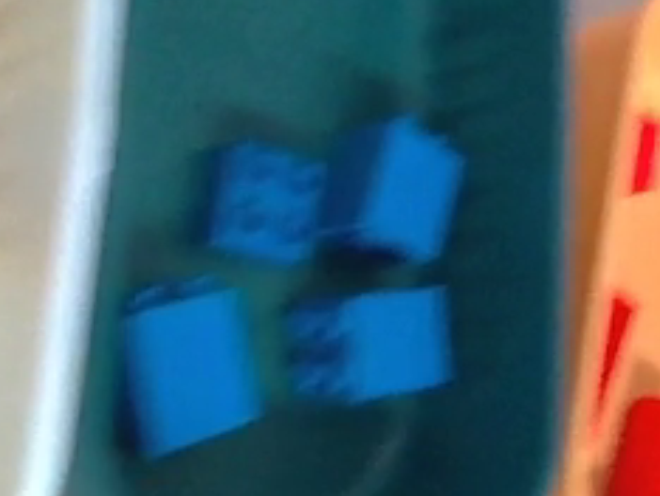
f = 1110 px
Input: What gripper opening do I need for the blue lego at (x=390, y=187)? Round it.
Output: 4 cm.
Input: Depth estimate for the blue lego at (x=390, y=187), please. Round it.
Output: 36 cm.
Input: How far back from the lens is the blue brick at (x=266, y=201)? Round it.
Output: 34 cm.
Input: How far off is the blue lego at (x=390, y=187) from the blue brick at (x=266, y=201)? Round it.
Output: 4 cm.
